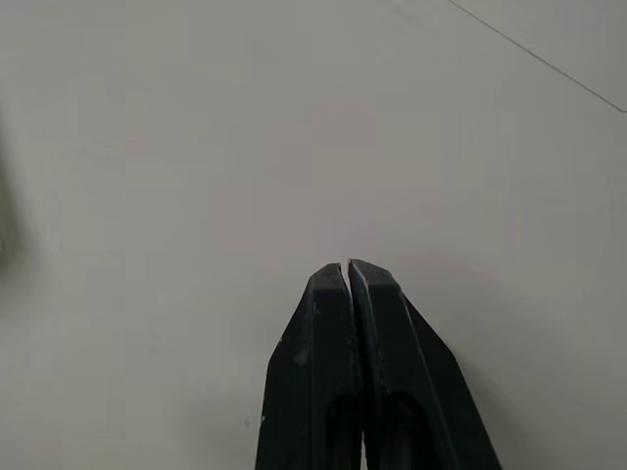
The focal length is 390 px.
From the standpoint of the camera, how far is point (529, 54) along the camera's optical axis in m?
0.170

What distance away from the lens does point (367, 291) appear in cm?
7.4

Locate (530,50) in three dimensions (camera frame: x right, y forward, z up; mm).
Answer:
(99, 171, 83)

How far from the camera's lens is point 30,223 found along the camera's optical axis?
14.1 centimetres

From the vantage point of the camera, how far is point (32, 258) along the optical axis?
0.135m

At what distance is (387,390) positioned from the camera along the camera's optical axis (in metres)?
0.058

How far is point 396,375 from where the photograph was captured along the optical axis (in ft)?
0.196

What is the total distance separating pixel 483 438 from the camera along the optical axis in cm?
5.4

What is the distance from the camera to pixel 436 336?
0.066 metres

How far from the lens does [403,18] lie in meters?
0.179
